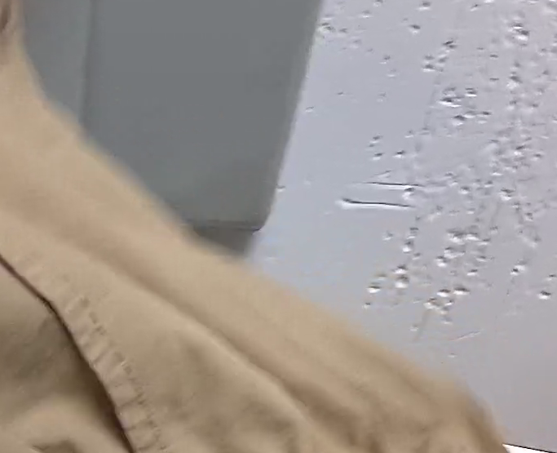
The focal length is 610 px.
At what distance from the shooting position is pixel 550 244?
910 mm

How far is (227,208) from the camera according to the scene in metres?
0.775

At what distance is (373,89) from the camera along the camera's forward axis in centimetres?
82.8

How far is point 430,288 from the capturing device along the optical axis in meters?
0.944

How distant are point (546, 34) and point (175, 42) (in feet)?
1.691

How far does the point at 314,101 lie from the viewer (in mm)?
836

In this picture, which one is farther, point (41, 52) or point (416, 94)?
point (416, 94)

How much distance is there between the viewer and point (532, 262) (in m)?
0.923

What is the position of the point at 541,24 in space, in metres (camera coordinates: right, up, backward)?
(0.370, 0.301, -0.783)

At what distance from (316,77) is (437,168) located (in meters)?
0.217

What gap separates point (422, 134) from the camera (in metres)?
0.849

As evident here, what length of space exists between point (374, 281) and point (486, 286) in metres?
0.185

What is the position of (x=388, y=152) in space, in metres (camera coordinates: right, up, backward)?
(0.156, 0.109, -0.861)

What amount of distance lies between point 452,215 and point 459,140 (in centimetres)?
11.7

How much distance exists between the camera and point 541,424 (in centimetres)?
106.1

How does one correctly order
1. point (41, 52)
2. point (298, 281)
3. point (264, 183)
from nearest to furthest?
1. point (41, 52)
2. point (264, 183)
3. point (298, 281)

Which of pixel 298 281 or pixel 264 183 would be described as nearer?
pixel 264 183

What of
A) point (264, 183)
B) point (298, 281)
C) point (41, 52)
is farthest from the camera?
point (298, 281)

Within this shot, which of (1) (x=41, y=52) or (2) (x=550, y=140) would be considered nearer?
(1) (x=41, y=52)

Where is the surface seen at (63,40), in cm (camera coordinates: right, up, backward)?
(-19.6, 18.2, -53.2)

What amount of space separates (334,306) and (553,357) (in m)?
0.416

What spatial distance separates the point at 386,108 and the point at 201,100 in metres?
0.278

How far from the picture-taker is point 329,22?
79.5cm
